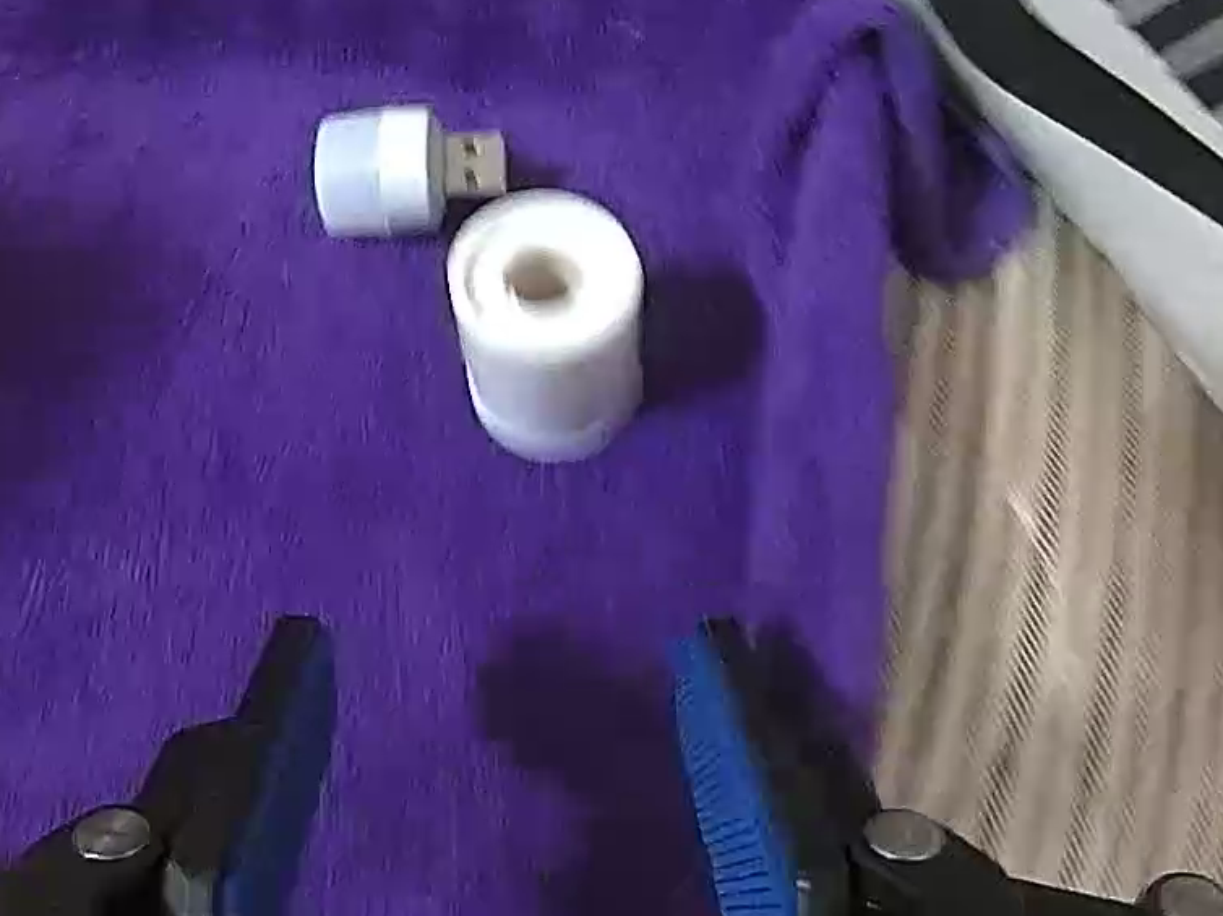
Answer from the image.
What's nearer the camera in this picture, the purple cloth or the striped bed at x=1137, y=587? Answer in a sentence. In the comparison between the purple cloth and the striped bed, the closer to the camera is the striped bed.
Tell me how far into the scene the USB plug sits, measured from the camera. A rough figure will do. Use a full sentence. The distance between the camera and the USB plug comes out to 17 cm.
Range to the white roll? A rough figure will do. Answer in a sentence. Along the camera's viewing axis, the white roll is 14 cm out.
Tell me if the USB plug would slide into a 1.2 cm opening without touching the sides. Nope.
